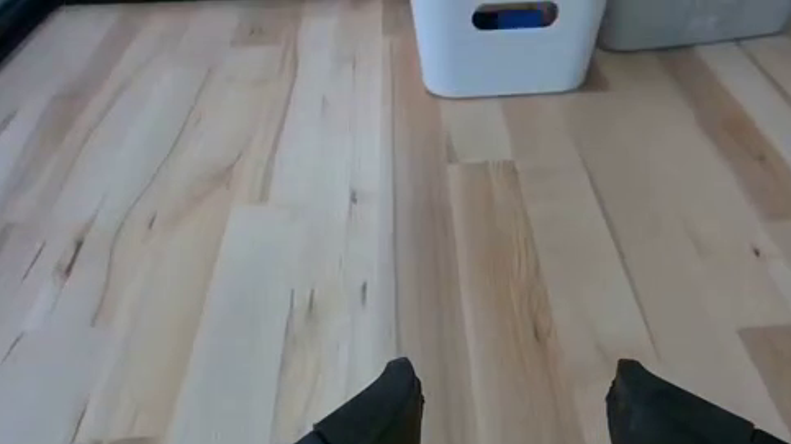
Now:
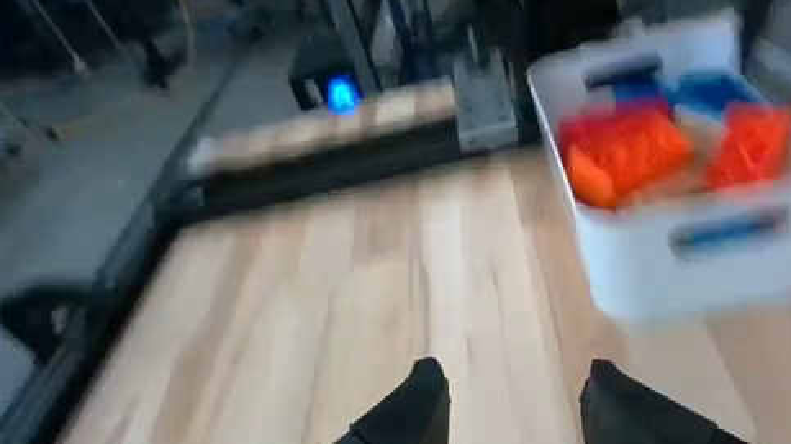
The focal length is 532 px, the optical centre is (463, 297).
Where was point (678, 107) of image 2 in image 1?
out of view
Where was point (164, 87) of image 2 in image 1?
out of view
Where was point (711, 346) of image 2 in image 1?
[501, 113]
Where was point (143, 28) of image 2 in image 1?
out of view
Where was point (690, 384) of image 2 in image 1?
[479, 131]
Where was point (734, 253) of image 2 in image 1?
[522, 40]
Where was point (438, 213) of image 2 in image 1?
[314, 20]
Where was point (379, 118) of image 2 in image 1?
out of view
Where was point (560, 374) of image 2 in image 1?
[388, 120]
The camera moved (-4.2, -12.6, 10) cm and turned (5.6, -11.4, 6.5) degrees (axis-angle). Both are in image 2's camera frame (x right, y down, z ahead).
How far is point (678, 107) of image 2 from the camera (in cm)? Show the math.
Match in image 1: out of view, so can't triangulate
Depth ≈ 33.2 cm
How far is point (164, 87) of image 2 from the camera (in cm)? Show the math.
Match in image 1: out of view, so can't triangulate
Depth ≈ 379.0 cm
